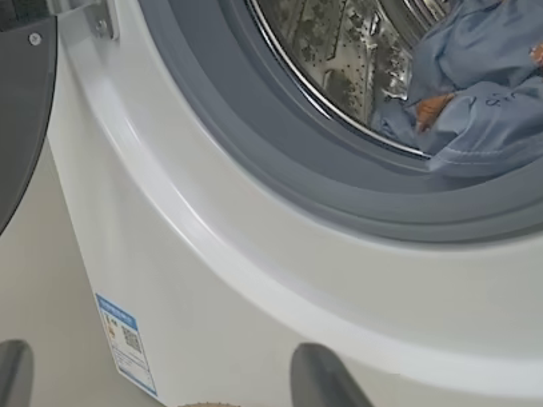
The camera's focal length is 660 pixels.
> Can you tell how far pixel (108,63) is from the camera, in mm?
about 451 mm
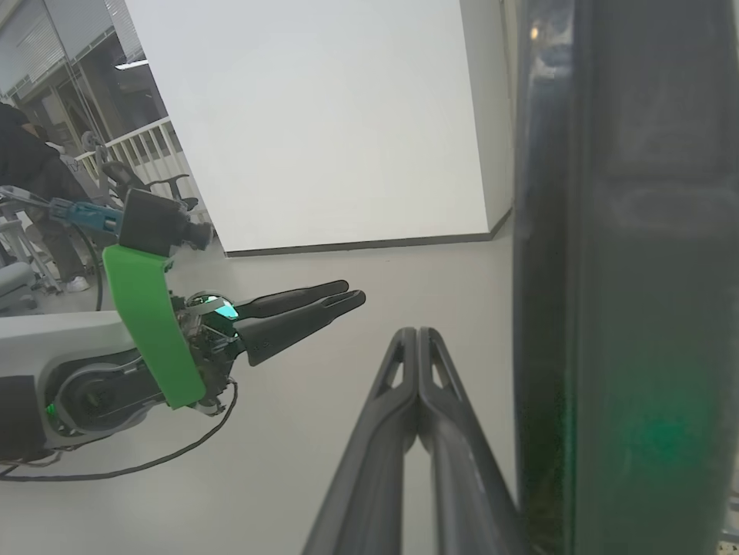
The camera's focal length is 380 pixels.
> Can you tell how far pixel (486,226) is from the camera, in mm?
about 1716 mm
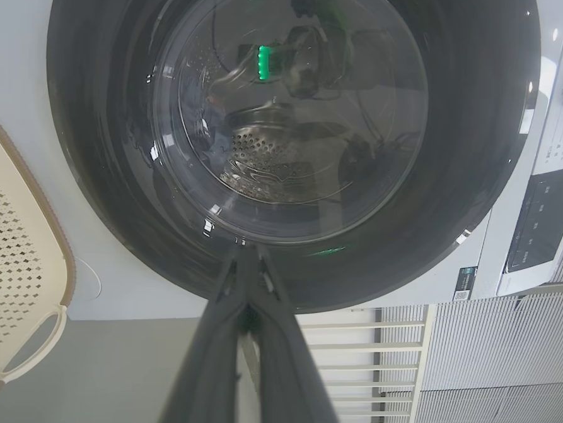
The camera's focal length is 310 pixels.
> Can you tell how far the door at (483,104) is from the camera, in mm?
about 283 mm
